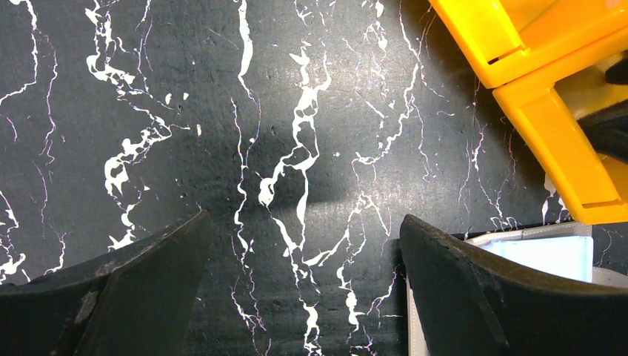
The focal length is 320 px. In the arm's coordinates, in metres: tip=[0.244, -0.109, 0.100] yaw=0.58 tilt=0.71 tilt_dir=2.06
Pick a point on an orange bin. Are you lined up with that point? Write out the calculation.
Orange bin: pixel (530, 42)
Spot straight below the gripper: (295, 185)
Gap right in the picture ~ 0.135 m
Gap up in the picture ~ 0.091 m
Picture right, in the arm's axes = (cos(yaw), sin(yaw)) = (cos(0.58), sin(0.58)) = (0.836, 0.548)
Picture up, in the arm's axes = (-sin(yaw), cos(yaw)) = (-0.548, 0.836)
Move = gap right * picture right + gap up * picture up = 0.135 * (0.836, 0.548) + 0.091 * (-0.548, 0.836) = (0.063, 0.150) m
Goal = tip + move = (0.244, -0.109) + (0.063, 0.150) = (0.307, 0.041) m
Distance to move = sqrt(0.063**2 + 0.150**2) = 0.163 m
Lined up (within 0.02 m)? 0.163 >= 0.02, so no
